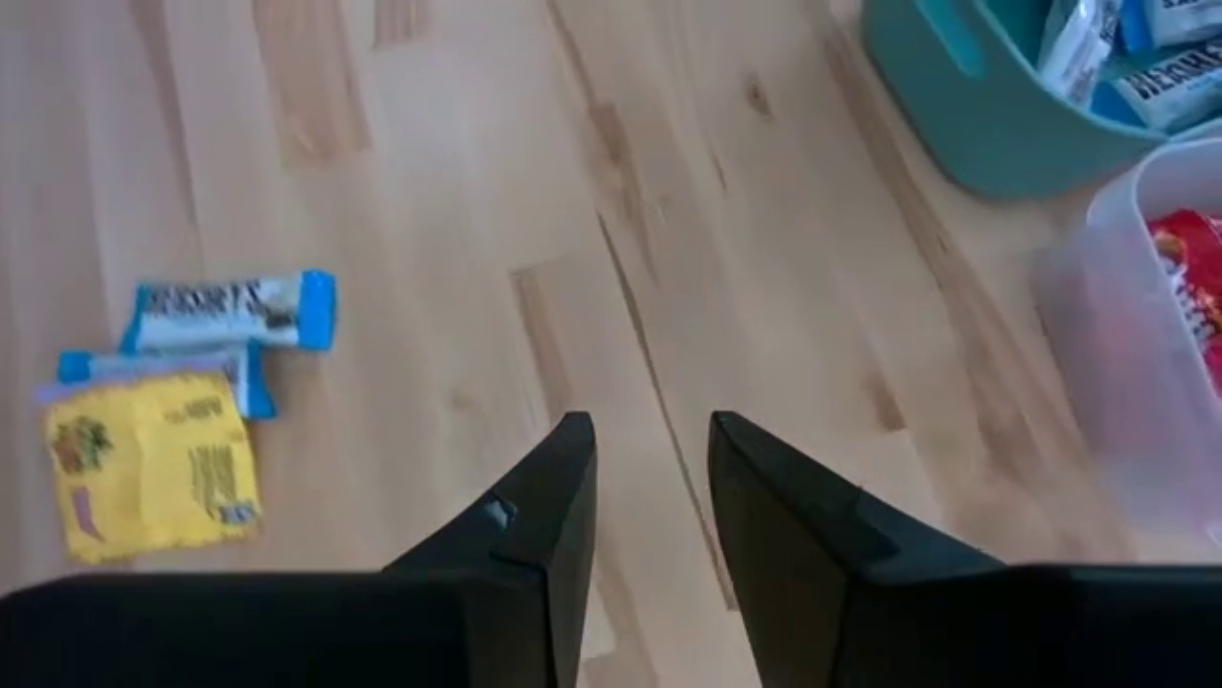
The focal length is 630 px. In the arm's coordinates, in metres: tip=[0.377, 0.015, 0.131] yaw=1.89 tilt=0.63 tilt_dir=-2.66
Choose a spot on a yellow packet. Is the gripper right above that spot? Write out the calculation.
Yellow packet: pixel (155, 461)
Going straight down, the gripper lands at: (677, 481)
Error right in the picture ≈ -0.206 m
Error up in the picture ≈ 0.006 m
Picture right, in the arm's axes = (cos(yaw), sin(yaw)) = (cos(1.89), sin(1.89)) = (-0.314, 0.949)
Picture up, in the arm's axes = (-sin(yaw), cos(yaw)) = (-0.949, -0.314)
Move = error right × picture right + error up × picture up = -0.206 × (-0.314, 0.949) + 0.006 × (-0.949, -0.314) = (0.059, -0.197) m
Target = tip + move = (0.377, 0.015) + (0.059, -0.197) = (0.436, -0.182) m
Length of the move = √(0.059² + (-0.197)²) = 0.206 m
Lined up (within 0.02 m)? 0.206 ≥ 0.02, so no
